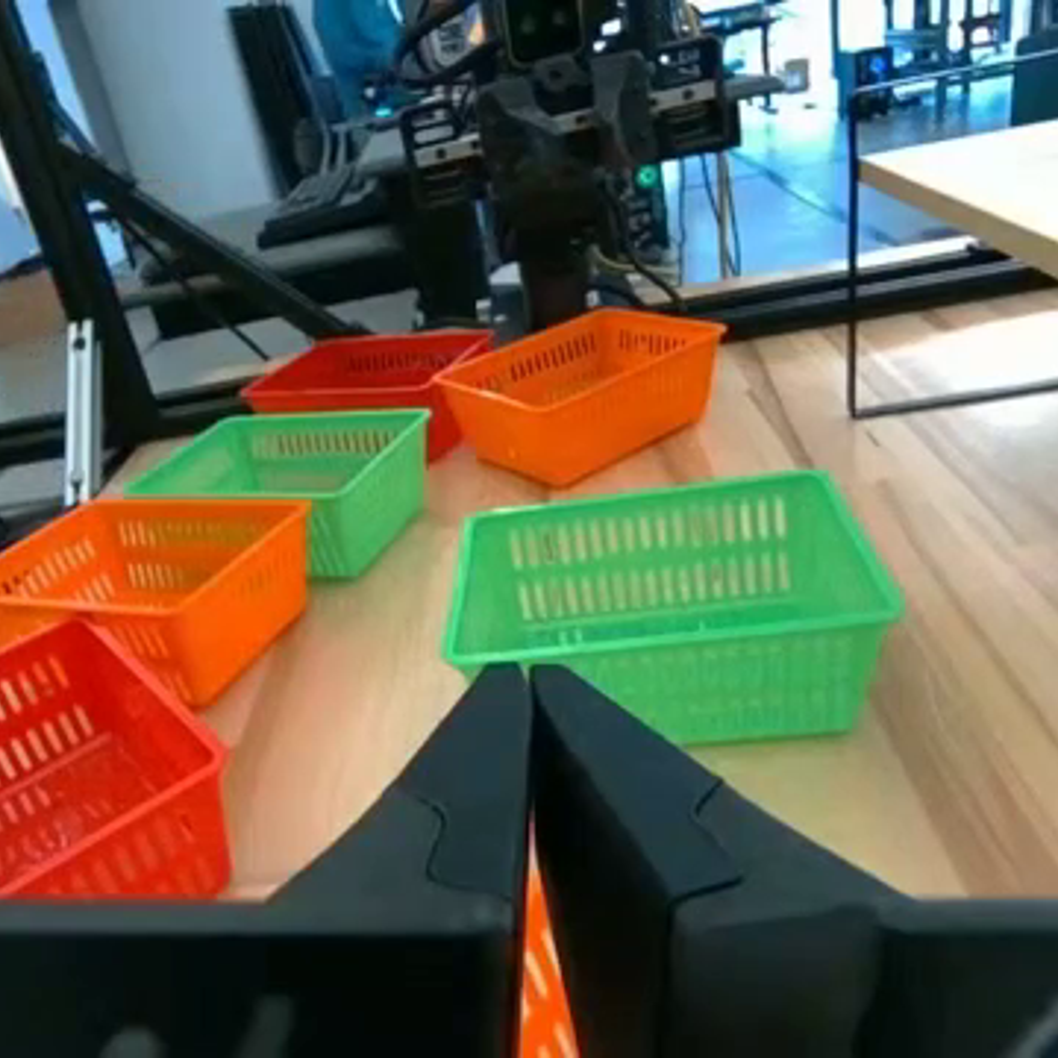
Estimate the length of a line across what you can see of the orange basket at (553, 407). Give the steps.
Physical size ~ 15.5 cm
Edges: (471, 441), (714, 345)
Apparent size = sqrt((714 - 471)**2 + (441 - 345)**2) = 261 px
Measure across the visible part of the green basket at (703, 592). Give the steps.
Physical size ~ 14.7 cm
Edges: (449, 631), (897, 596)
Apparent size = sqrt((897 - 449)**2 + (631 - 596)**2) = 449 px
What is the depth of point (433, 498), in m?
0.57
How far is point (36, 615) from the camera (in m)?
0.41
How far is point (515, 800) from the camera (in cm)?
7.2
